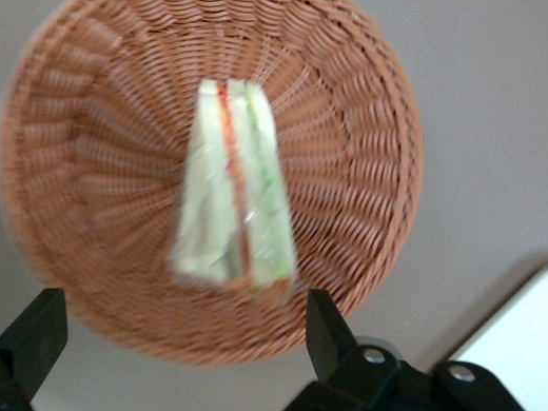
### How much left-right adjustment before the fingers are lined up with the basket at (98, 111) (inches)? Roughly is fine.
3 in to the left

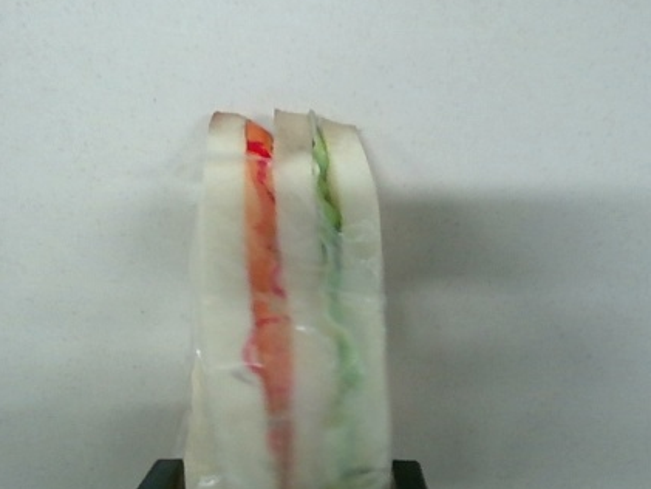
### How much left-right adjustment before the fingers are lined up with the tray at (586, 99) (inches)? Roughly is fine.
4 in to the right

